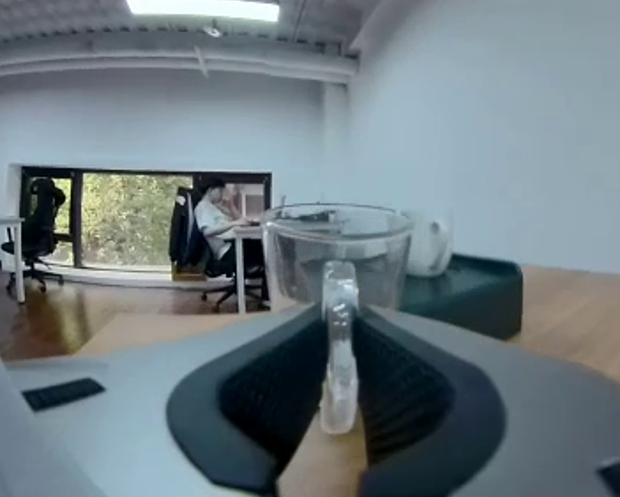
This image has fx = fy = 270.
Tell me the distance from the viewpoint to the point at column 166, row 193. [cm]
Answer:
315.1 centimeters.
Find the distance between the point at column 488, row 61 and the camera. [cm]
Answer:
94.6 centimeters.
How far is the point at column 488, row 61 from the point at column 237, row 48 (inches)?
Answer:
97.8 inches.
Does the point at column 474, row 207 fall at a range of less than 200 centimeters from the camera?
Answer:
Yes.
